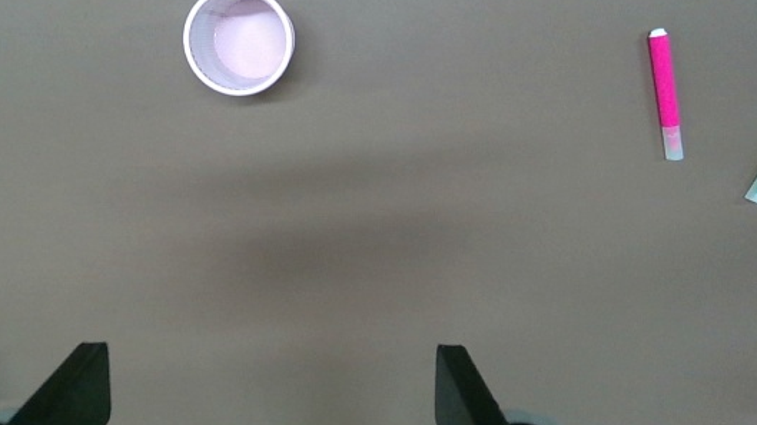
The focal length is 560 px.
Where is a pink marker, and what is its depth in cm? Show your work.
Position in the image: (658, 42)
Opposite edges: (657, 29), (675, 159)
Apparent size = sqrt((675 - 657)**2 + (159 - 29)**2) = 131 px
Actual size ~ 13.3 cm
Distance from the camera = focal length * actual size / apparent size = 560 * 13.3 / 131 = 56.9 cm
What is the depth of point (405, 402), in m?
0.63
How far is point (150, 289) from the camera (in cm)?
60.9
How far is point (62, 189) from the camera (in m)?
0.59
